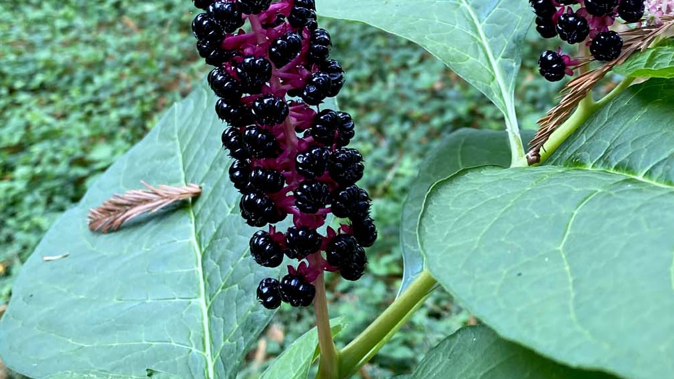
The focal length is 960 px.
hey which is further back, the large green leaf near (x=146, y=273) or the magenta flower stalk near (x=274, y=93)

The large green leaf.

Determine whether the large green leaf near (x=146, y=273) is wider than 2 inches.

Yes.

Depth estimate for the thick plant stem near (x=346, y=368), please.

11.8 inches.

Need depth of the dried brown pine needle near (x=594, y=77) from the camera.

11.6 inches.

